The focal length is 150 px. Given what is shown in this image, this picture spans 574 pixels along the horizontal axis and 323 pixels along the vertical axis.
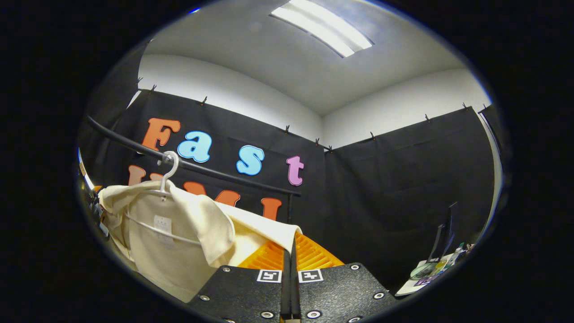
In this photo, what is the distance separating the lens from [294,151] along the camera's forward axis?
1.405 metres

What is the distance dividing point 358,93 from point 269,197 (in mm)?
2386

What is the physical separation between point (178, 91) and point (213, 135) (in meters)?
1.103

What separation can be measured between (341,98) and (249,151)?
2.156 meters

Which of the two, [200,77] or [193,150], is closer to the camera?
[193,150]

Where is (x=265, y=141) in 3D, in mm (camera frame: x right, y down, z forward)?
(-195, -234, 1239)

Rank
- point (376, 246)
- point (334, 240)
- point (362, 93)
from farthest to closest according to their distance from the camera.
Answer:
point (362, 93) > point (334, 240) > point (376, 246)

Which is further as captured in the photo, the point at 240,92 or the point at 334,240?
the point at 240,92

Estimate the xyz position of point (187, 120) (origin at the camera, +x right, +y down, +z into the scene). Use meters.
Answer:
(-0.776, -0.395, 0.861)

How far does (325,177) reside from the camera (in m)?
1.544

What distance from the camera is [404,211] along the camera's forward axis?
76.2cm

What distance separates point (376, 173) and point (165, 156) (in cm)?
136.2

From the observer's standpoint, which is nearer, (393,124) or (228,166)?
(228,166)

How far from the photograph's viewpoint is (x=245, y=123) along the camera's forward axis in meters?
1.164

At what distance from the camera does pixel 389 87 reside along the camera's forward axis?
5.297 ft

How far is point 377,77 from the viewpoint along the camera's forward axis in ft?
4.985

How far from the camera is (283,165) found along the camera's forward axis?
1.275m

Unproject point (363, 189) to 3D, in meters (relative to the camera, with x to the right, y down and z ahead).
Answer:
(0.677, 0.248, 1.136)

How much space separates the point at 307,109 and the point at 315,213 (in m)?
2.307

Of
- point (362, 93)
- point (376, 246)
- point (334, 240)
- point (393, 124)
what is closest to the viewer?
point (376, 246)

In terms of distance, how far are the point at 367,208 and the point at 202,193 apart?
1.280 metres

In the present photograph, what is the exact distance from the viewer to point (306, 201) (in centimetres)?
128.2

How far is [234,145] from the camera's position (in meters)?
1.053
